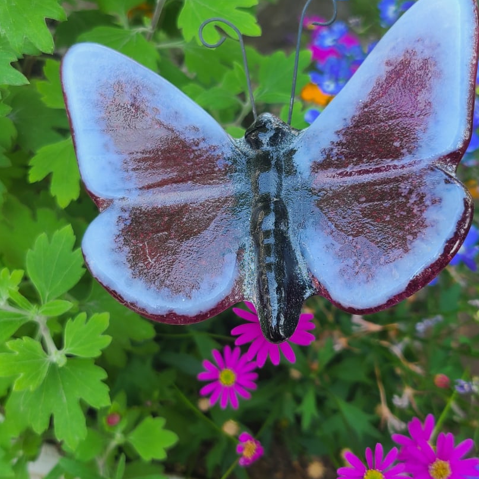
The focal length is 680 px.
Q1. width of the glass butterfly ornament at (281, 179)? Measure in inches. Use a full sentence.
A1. The physical width of the glass butterfly ornament at (281, 179) comes out to 4.6 in.

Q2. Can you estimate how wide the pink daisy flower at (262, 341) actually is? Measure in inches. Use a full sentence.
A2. To fit around the pink daisy flower at (262, 341), the fingers should spread 1.1 in.

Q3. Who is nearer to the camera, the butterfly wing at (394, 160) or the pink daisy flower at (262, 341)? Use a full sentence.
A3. In this photo, of the butterfly wing at (394, 160) and the pink daisy flower at (262, 341), the one closer to the camera is the butterfly wing.

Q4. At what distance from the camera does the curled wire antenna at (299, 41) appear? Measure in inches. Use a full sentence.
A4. Seen from the camera, the curled wire antenna at (299, 41) lies at a depth of 8.0 in.

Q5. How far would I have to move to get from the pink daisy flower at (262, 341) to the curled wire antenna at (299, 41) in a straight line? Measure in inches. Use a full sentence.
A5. A string stretched from the pink daisy flower at (262, 341) to the curled wire antenna at (299, 41) would measure 3.9 in.

